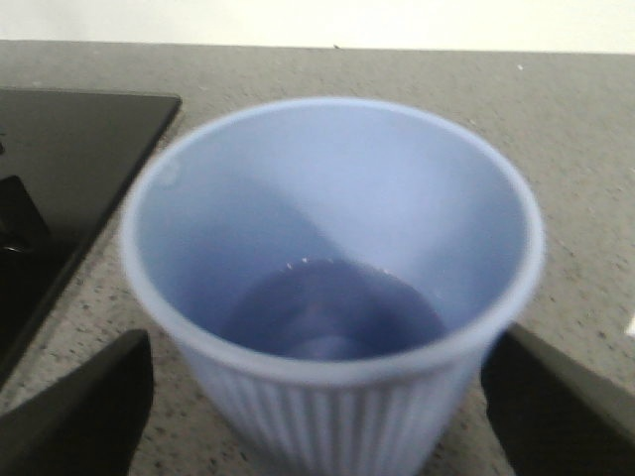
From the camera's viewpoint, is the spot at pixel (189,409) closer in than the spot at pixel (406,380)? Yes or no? No
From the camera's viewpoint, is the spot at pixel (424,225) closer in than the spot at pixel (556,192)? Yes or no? Yes
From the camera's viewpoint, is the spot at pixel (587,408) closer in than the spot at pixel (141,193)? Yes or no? Yes
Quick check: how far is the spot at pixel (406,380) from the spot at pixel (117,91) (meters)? Roughly 0.343 m
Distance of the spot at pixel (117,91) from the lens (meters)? Roughly 0.352 m
